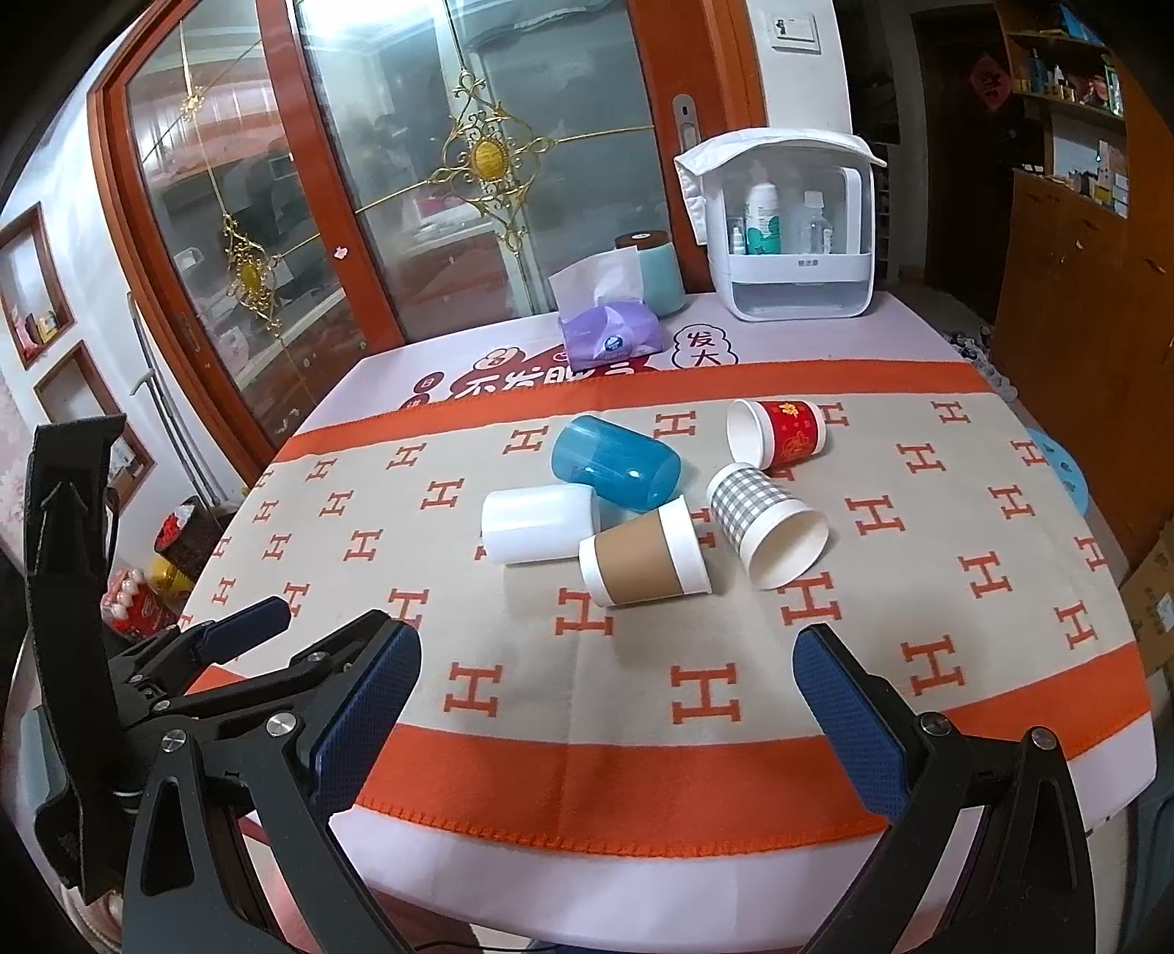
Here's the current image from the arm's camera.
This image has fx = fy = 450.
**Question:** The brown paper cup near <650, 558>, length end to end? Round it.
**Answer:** Approx. 9 cm

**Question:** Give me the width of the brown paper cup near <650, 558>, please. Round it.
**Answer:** Approx. 6 cm

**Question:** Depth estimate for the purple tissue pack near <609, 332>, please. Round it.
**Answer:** Approx. 60 cm

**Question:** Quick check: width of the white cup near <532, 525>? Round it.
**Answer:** Approx. 6 cm

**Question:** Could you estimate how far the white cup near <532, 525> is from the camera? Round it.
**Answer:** Approx. 37 cm

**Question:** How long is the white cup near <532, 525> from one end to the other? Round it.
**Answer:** Approx. 10 cm

